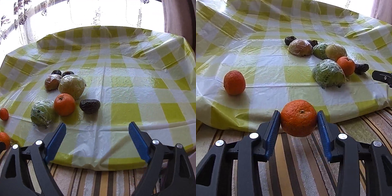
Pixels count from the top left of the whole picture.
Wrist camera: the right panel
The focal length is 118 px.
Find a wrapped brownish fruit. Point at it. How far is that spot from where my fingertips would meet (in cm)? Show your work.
Where the fingertips would meet: at (299, 115), depth ≈ 13.1 cm
Wrapped brownish fruit: at (300, 48), depth ≈ 28.0 cm
Ahead = object depth - fingertip depth = 28.0 - 13.1 = 14.9 cm
Right of the fingertips ≈ 0.2 cm
Down from the fingertips ≈ -12.7 cm
Distance = sqrt(ahead^2 + right^2 + down^2) = sqrt(14.9^2 + 0.2^2 + (-12.7)^2) = 19.6 cm
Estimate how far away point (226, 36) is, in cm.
30.7
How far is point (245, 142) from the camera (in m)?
0.07
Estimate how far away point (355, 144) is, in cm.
6.3
